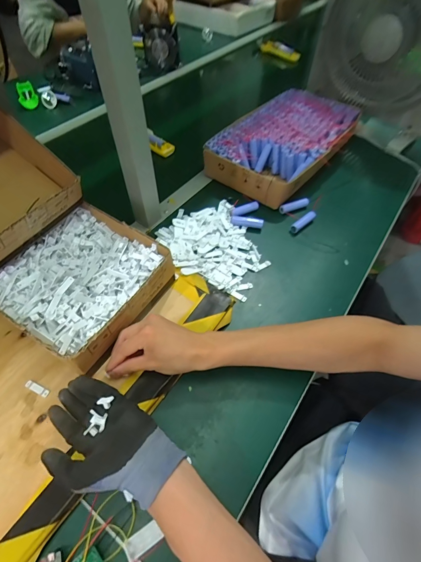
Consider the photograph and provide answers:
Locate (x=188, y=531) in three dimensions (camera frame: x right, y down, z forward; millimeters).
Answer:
(-21, 236, 284)

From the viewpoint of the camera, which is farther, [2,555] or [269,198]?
[269,198]

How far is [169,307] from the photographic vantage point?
500 mm

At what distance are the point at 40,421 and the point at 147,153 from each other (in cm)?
42.7

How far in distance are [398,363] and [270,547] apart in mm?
324

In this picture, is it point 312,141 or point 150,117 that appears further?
point 150,117

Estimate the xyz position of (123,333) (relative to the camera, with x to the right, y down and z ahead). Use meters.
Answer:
(-0.121, 0.072, 0.417)

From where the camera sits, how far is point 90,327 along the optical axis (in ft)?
1.394

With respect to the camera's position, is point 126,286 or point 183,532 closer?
point 183,532

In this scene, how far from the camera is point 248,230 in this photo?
24.31 inches

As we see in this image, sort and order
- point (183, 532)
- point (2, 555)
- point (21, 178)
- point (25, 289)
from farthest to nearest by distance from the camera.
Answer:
point (21, 178) → point (25, 289) → point (2, 555) → point (183, 532)

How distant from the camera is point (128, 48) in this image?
38.3 cm

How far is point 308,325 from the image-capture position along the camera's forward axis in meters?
0.415

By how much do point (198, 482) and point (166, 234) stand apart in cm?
41.8

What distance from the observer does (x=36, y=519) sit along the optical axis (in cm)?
33.1

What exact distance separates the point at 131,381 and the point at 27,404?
137mm

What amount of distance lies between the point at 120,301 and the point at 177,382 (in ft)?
0.484

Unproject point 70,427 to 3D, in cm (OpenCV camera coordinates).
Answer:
(-16.8, 17.6, 36.1)

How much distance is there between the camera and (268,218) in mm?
652

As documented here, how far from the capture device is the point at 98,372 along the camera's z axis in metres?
0.421

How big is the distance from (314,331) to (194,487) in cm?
23.4

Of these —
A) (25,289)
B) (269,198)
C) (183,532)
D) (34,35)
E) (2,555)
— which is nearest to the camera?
(183,532)

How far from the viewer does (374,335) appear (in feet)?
1.271
